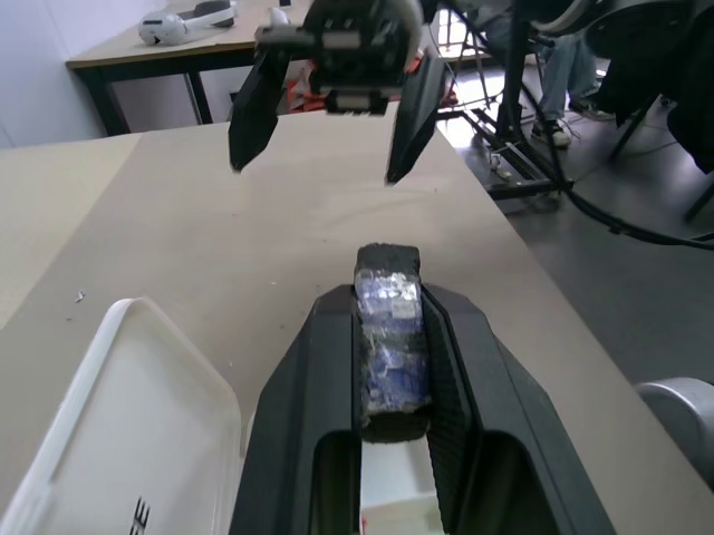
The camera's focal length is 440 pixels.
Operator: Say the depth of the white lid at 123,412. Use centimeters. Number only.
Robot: 15.0
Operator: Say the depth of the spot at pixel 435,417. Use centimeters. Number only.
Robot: 7.6
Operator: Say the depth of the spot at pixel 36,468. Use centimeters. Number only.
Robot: 11.1
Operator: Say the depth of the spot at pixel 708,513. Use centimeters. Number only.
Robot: 16.9
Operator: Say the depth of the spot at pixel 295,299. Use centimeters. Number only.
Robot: 30.0
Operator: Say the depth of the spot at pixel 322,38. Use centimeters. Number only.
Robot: 21.7
